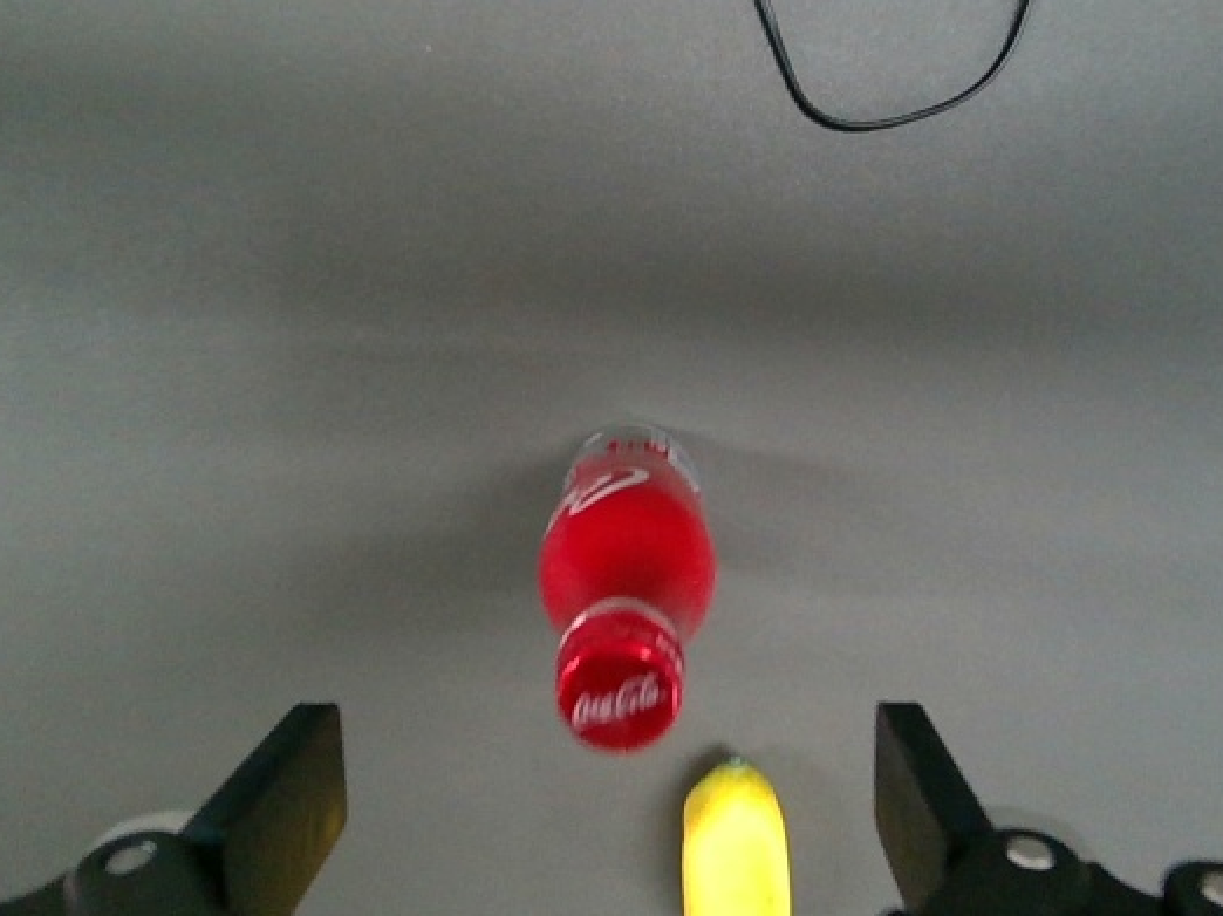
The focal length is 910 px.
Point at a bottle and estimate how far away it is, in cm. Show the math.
Pixel: (626, 549)
Endpoints: (542, 589), (711, 589)
Size in the image = 711 - 542 = 169 px
Real size ~ 4.6 cm
Depth = focal length * real size / size in the image = 910 * 4.6 / 169 = 24.8 cm
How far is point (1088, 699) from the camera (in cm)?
38.6
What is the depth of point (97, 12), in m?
0.332
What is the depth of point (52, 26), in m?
0.333
